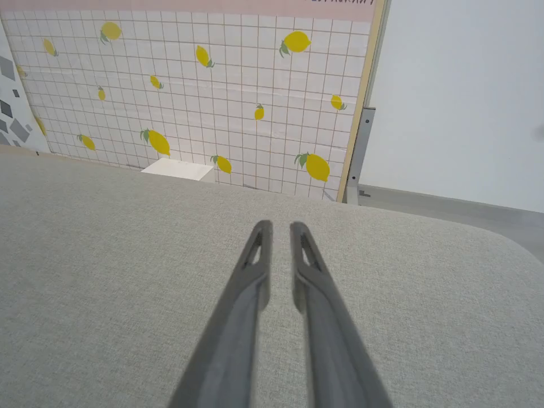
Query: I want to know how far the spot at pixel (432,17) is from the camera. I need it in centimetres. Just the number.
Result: 78.8
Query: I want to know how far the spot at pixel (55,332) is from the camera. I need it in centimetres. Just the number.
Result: 23.3
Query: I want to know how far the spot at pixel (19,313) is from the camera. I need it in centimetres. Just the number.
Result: 24.4
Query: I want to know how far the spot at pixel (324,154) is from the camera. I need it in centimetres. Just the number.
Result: 88.4
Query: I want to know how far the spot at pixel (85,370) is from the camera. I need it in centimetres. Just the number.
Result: 21.1
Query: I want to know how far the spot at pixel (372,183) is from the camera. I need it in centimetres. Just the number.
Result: 109.9
